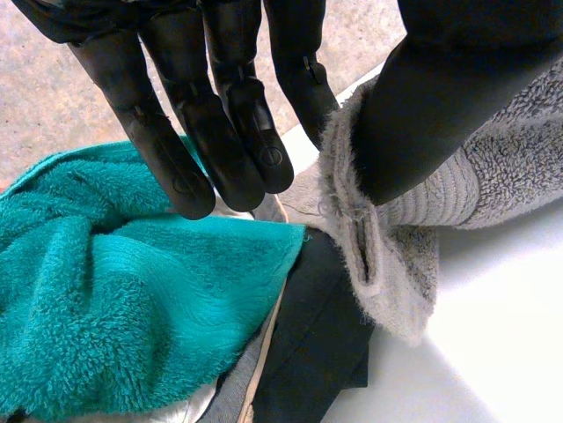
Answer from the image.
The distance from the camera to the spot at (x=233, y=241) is 0.24 m.
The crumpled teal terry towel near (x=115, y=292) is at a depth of 0.16 m.
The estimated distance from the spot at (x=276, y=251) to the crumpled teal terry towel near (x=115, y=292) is 0.10 m.
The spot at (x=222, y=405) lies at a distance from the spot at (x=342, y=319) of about 0.07 m.
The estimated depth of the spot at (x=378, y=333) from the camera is 0.20 m.
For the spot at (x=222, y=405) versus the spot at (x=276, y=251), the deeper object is the spot at (x=276, y=251).
